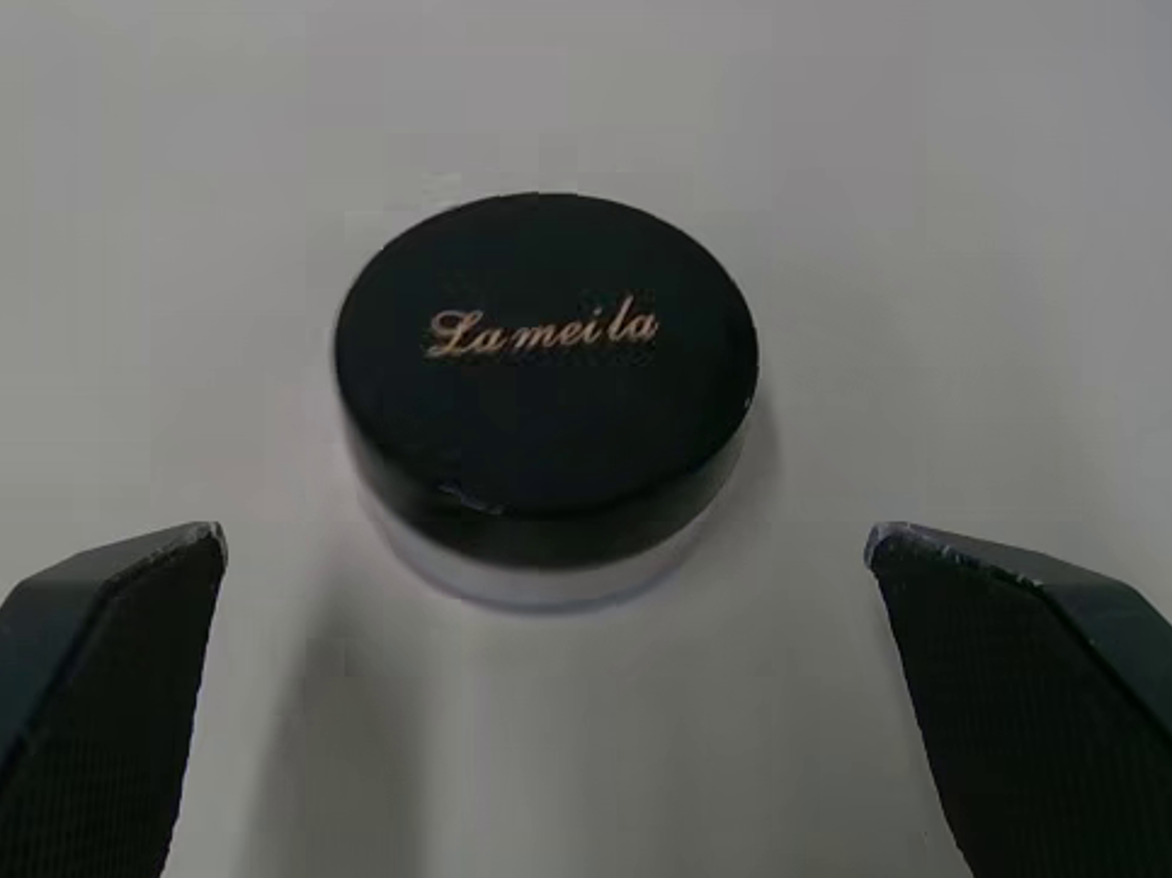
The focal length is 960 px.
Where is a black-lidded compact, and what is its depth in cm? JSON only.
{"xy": [549, 350], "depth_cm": 11.8}
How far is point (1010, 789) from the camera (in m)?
0.075
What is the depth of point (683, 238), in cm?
12.6
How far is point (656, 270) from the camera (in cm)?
12.3
